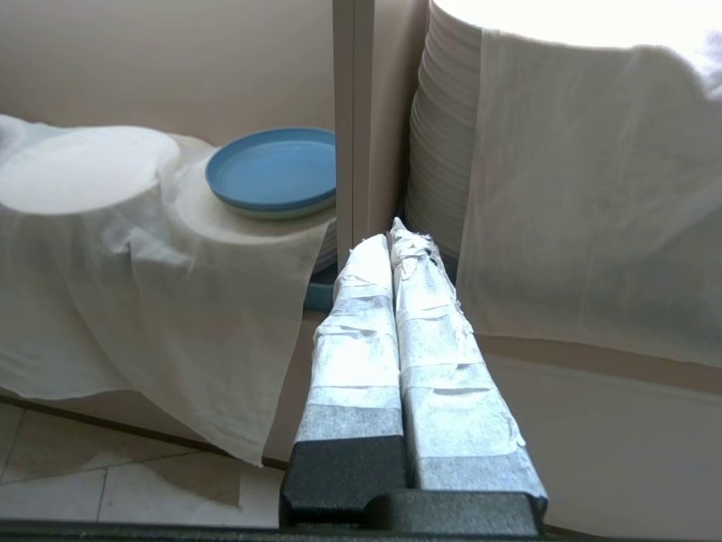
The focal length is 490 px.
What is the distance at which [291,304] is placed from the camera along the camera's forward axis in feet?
1.782

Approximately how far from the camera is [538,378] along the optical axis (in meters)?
0.521

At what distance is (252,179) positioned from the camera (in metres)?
0.619

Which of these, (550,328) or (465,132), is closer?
(465,132)

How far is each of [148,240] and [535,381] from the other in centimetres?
47.3

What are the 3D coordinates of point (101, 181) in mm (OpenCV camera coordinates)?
(-340, -117, 626)

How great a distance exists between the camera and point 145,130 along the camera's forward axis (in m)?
0.733

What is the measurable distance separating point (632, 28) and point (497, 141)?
0.138 m

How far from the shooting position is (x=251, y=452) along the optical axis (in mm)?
656

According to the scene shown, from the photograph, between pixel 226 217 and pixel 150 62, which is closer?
pixel 226 217

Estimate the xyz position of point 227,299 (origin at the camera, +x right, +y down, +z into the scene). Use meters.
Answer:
(-0.154, 0.034, 0.556)

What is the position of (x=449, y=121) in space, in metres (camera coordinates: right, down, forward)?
(0.086, -0.145, 0.478)

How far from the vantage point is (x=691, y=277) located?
0.492 meters

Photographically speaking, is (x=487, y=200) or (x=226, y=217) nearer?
(x=487, y=200)

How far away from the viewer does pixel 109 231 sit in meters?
0.579

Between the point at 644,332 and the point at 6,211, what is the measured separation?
0.754 meters

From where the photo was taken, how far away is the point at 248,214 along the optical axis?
0.558 m

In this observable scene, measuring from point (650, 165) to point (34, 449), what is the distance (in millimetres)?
1028

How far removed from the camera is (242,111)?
30.01 inches

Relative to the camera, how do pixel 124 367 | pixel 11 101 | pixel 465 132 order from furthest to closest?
pixel 11 101
pixel 124 367
pixel 465 132

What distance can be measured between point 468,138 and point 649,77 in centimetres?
15.5

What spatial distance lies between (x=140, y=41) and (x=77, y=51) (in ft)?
0.393

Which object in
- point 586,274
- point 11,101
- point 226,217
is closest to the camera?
point 586,274
